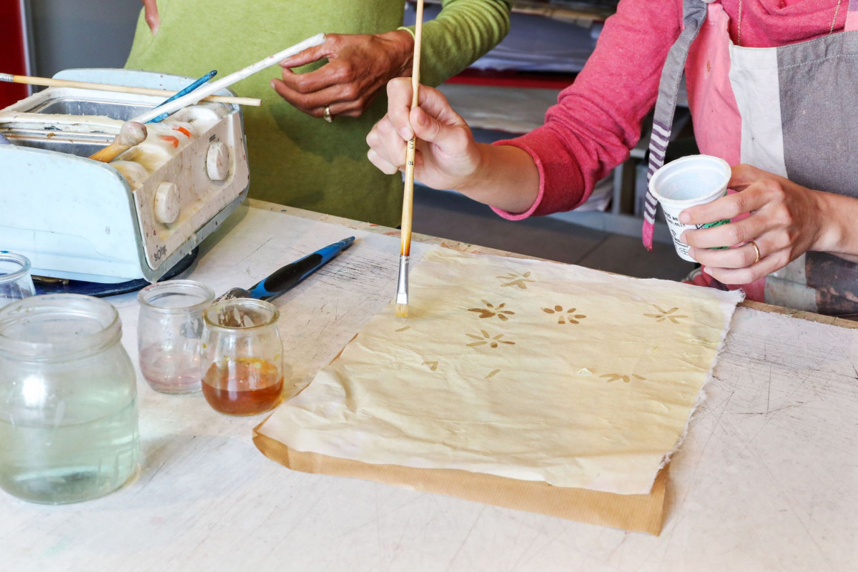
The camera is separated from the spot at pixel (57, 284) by 100.6 cm.
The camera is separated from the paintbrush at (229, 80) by 105.8 cm.
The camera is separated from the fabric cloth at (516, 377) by 90.7 cm.
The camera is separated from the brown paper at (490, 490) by 79.6 cm.
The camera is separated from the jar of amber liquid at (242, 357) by 84.1 cm.
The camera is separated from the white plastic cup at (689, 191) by 97.1 cm.
